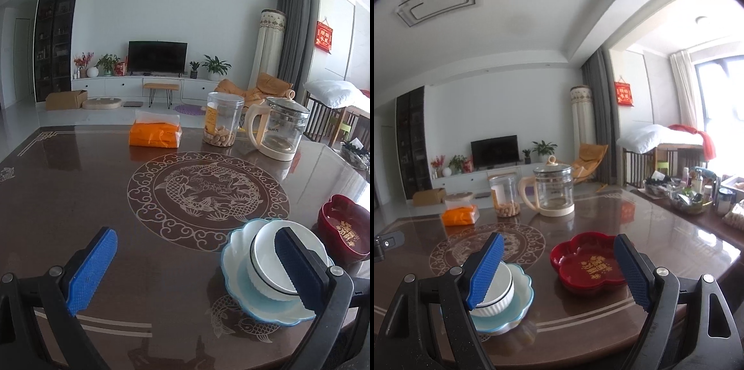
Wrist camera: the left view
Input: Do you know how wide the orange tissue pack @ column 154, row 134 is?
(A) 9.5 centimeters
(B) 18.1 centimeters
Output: (A)
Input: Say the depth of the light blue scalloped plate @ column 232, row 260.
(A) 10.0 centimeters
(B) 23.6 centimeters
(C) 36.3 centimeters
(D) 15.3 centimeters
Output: (B)
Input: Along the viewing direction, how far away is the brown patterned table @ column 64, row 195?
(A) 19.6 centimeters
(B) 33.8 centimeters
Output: (B)
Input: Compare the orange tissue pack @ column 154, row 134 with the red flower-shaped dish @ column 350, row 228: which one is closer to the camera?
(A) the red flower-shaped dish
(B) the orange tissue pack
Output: (A)
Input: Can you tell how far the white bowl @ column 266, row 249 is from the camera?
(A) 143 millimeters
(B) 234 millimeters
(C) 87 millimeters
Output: (B)
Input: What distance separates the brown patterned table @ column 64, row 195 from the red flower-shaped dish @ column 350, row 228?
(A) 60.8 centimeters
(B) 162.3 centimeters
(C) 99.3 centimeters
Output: (A)
